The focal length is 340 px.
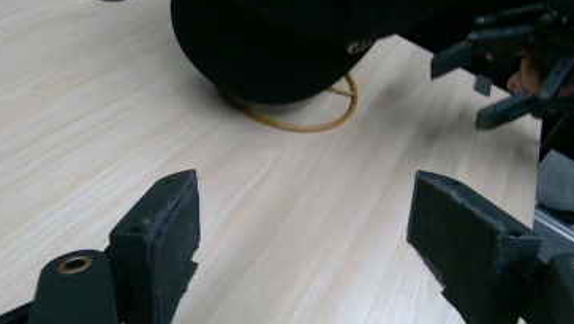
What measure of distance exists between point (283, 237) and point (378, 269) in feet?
0.243

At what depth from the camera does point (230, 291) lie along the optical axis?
0.706 ft

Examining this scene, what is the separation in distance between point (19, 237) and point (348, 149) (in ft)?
0.867

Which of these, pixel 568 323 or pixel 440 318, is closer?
pixel 568 323

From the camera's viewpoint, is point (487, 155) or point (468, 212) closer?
point (468, 212)

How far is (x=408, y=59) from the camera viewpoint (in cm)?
47.9

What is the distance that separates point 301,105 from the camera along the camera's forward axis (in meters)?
0.358

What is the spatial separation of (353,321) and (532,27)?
303mm

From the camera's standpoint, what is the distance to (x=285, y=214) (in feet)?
0.868

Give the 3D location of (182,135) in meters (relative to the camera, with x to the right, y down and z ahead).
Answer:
(-0.089, -0.023, 0.290)

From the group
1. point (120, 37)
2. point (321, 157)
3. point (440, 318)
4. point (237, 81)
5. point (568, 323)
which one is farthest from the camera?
point (120, 37)

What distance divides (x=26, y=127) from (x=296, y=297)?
240mm

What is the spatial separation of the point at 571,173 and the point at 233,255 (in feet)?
6.054

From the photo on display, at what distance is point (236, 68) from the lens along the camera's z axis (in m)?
0.277

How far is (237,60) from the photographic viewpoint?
27.5 centimetres

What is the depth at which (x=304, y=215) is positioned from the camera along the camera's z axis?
0.268 metres

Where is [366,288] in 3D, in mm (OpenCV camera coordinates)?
(56, 89, 241)

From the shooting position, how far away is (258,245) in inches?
9.51

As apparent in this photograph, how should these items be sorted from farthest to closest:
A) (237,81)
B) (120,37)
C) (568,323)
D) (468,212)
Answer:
(120,37) > (237,81) > (468,212) > (568,323)

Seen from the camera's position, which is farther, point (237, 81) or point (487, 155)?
point (487, 155)

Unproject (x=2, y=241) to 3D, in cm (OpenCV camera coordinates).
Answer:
(-17.3, 4.8, 19.9)

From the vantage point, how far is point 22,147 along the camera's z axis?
0.243m

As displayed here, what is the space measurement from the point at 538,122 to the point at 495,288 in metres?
0.483
